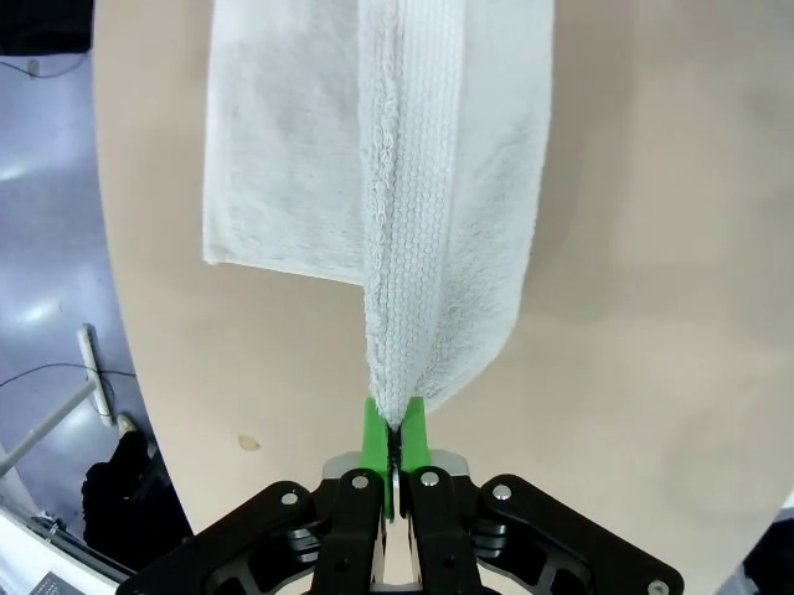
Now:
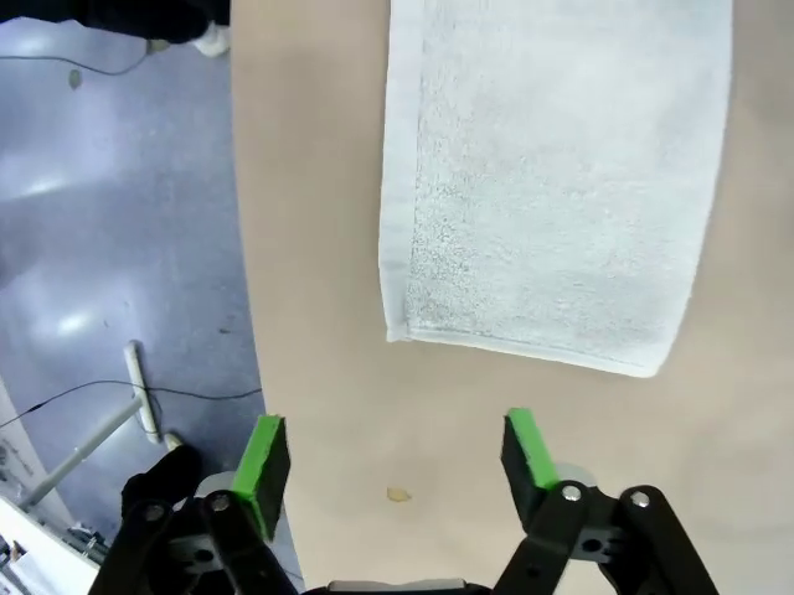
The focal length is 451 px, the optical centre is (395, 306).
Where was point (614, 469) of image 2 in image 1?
[443, 425]
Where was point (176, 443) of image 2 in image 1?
[128, 425]
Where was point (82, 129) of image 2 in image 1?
[39, 117]
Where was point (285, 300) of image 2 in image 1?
[137, 257]
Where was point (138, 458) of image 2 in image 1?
[93, 440]
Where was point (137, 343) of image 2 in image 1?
[89, 327]
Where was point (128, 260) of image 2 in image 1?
[80, 245]
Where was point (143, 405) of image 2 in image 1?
[96, 388]
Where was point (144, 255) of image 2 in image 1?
[95, 240]
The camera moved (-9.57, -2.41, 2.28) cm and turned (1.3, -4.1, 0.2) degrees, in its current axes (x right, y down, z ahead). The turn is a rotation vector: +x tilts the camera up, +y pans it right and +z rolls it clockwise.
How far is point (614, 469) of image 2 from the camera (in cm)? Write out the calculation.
Same point in image 1: (443, 425)
Lens distortion: too large to triangulate
Depth by eye ≈ 27.0 cm
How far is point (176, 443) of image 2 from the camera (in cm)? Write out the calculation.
Same point in image 1: (128, 425)
Lens distortion: too large to triangulate
Depth by eye ≈ 172.9 cm
